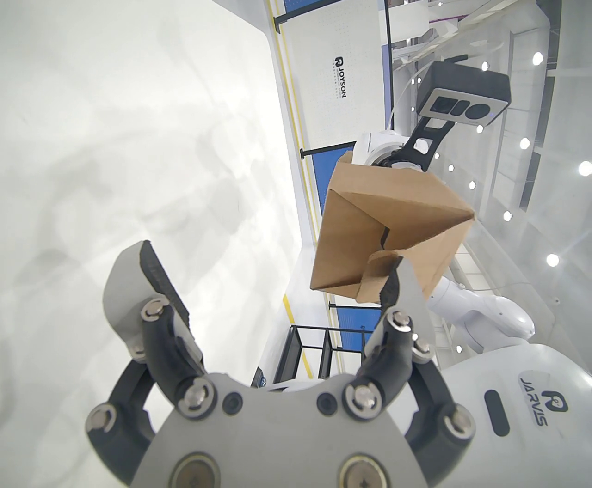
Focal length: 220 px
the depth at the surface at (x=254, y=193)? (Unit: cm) 43.9 cm.
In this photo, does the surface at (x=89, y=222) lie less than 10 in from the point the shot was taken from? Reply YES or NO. YES.
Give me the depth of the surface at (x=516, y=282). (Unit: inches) 152.7 in.
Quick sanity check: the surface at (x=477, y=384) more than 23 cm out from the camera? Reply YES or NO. YES.
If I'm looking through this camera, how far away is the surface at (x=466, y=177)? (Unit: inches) 196.6 in.
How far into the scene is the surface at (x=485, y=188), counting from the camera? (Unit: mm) 4526 mm.
